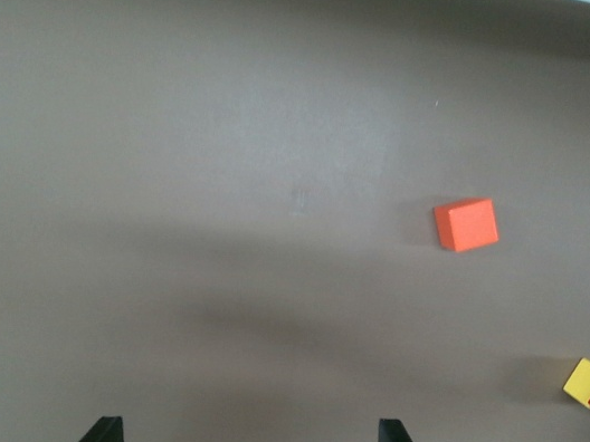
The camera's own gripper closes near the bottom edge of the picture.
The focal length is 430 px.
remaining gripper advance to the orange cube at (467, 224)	32.3 centimeters
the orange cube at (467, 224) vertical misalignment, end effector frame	7.9 centimeters up
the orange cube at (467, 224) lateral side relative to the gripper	right
